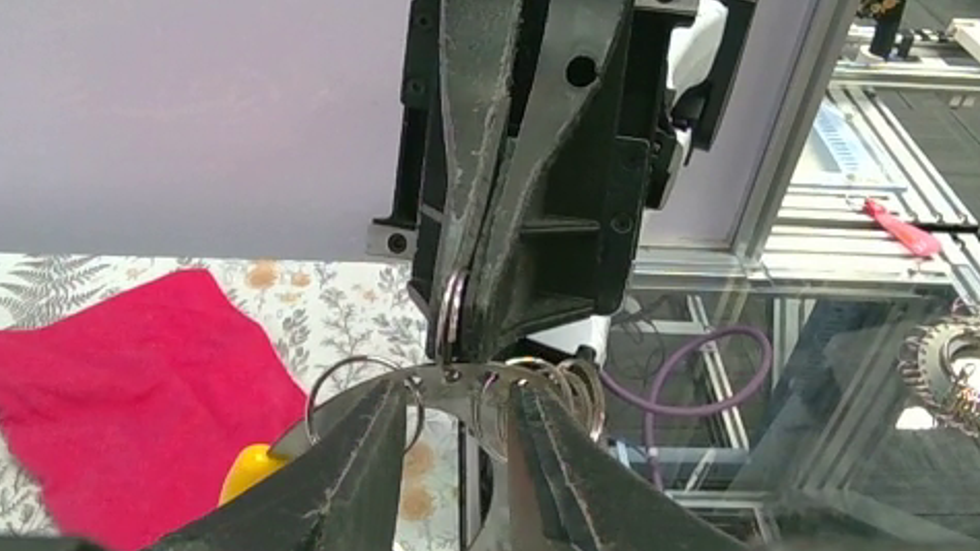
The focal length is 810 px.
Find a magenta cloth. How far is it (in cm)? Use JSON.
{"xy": [128, 403], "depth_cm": 61.5}
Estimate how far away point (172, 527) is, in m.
0.54
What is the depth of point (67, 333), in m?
0.68
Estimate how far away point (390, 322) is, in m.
0.74
